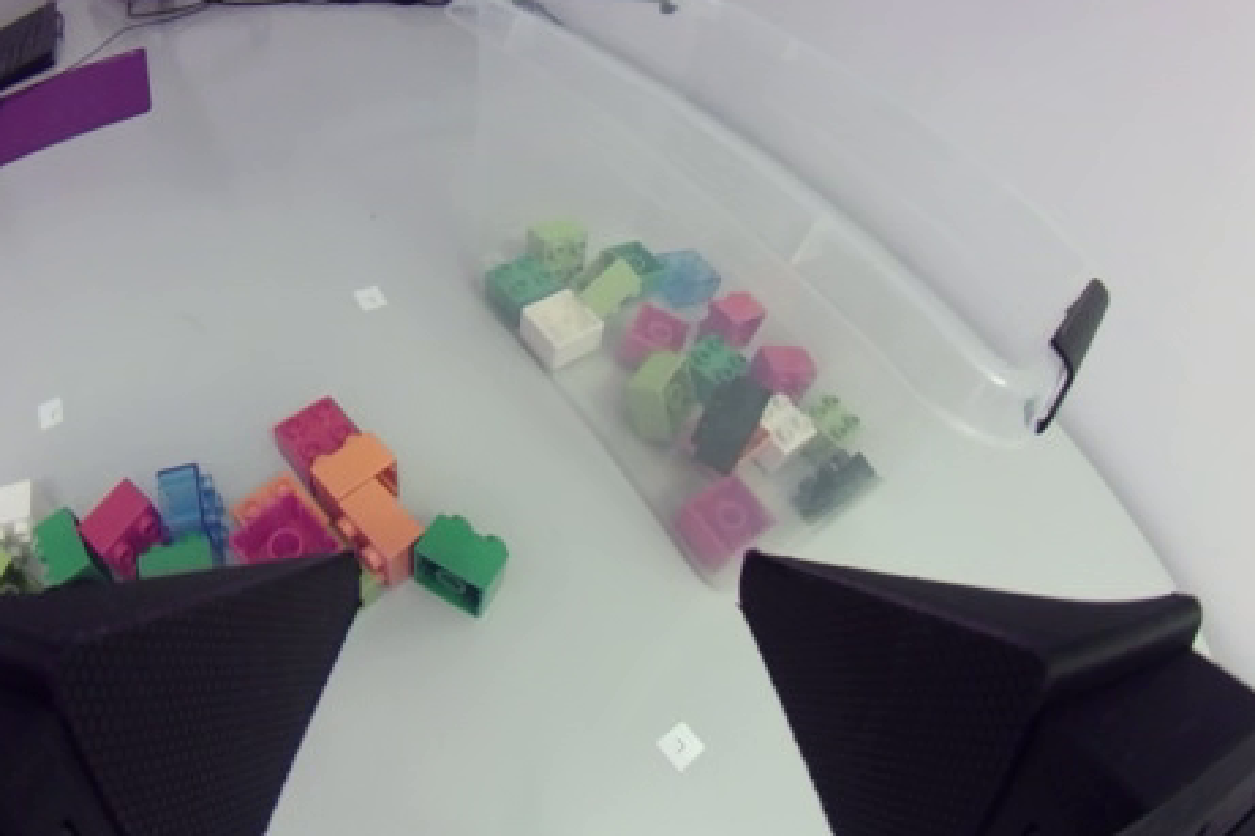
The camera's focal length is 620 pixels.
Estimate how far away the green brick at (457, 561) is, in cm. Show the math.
Physical size ~ 3.4 cm
Edge pixels: (419, 539), (497, 584)
Size in pixels = sqrt((497 - 419)**2 + (584 - 539)**2) = 90 px
Depth = focal length * physical size / size in pixels = 620 * 3.4 / 90 = 23.4 cm
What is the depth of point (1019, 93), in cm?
36.8
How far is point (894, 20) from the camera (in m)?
0.433
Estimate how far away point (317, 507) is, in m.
0.234
